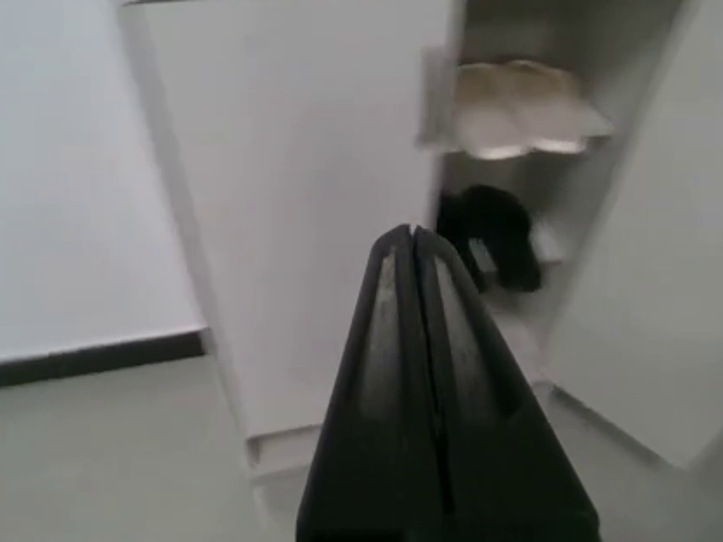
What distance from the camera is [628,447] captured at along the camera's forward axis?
1.123 metres

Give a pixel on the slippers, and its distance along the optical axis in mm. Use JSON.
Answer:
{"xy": [524, 108], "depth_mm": 722}

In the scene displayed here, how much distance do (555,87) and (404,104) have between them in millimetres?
299

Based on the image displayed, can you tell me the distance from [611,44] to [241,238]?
0.530 meters

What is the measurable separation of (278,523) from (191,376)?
0.356m

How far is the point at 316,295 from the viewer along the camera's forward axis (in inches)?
28.12

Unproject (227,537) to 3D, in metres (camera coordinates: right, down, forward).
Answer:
(-0.231, 0.463, 0.982)

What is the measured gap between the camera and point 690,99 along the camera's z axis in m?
0.616

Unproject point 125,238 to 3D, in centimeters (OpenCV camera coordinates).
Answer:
(-40.4, -5.6, 97.5)

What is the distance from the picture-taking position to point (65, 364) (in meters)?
1.149

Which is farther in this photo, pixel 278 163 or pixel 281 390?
pixel 281 390

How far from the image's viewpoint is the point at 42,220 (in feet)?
3.001

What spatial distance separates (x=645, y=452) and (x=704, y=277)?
1.820 ft

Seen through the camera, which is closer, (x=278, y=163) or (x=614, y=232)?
(x=278, y=163)

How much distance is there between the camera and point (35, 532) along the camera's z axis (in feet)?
3.206

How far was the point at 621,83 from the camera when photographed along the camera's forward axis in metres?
0.715

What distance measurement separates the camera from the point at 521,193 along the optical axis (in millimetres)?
1030

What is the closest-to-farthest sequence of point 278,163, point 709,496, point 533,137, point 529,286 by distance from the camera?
point 278,163 → point 533,137 → point 529,286 → point 709,496
